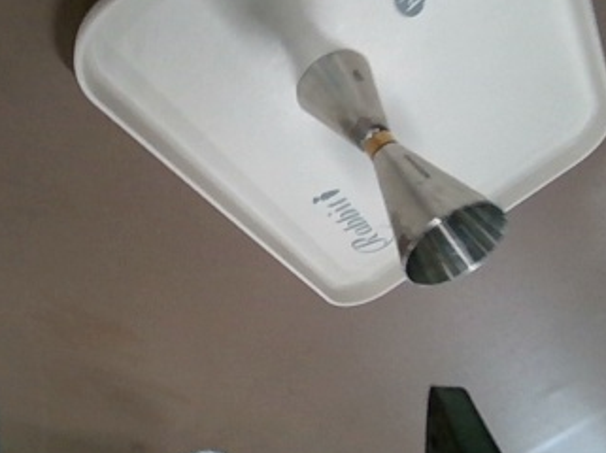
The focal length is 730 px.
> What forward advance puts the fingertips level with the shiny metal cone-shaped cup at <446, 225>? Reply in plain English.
About 12.3 cm, forward only.
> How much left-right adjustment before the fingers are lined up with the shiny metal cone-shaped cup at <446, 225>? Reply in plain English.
8.4 cm right, roughly.
